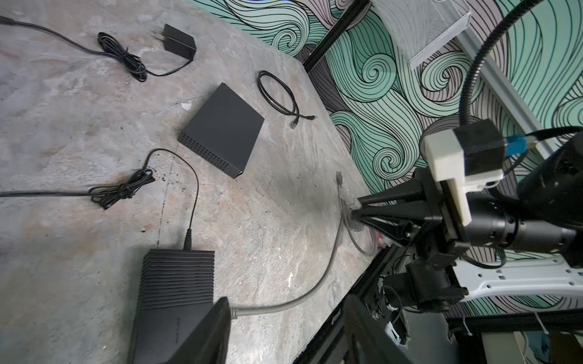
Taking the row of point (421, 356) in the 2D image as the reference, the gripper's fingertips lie above it.
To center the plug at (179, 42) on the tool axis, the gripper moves 18.6 centimeters left and 14.0 centimeters up.
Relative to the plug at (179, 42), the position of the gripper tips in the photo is lower.
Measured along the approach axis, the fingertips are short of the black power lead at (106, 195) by 12.1 centimeters.
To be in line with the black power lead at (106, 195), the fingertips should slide 17.9 centimeters left.
